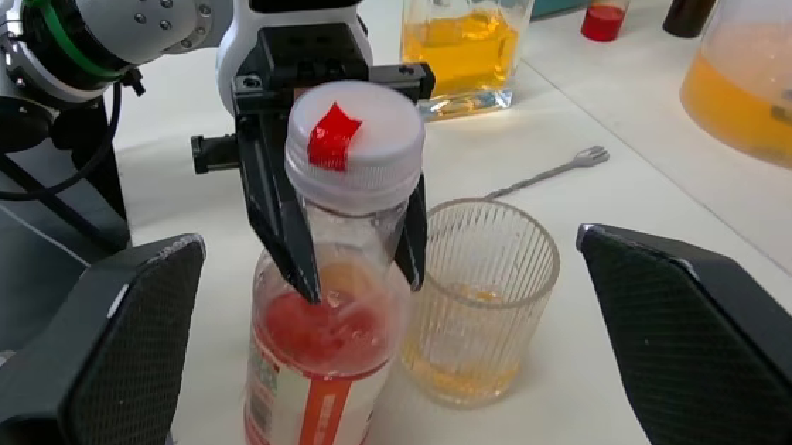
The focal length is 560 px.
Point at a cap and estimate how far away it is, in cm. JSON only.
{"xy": [352, 143], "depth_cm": 14.0}
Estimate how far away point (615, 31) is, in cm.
58.1
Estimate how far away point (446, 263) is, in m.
0.28
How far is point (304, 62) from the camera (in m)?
0.20
